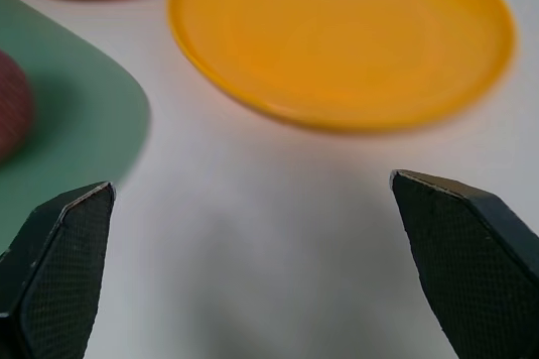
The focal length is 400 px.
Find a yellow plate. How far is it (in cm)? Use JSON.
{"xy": [340, 17], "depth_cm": 26.4}
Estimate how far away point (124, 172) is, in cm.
19.0
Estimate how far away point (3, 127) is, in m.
0.158
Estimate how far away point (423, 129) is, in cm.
20.9
